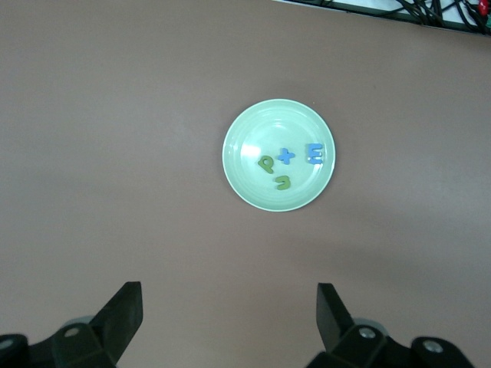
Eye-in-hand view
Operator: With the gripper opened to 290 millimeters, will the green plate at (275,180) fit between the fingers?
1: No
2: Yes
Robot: 2
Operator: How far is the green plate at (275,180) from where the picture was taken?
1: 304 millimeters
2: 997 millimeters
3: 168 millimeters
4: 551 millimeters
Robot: 4
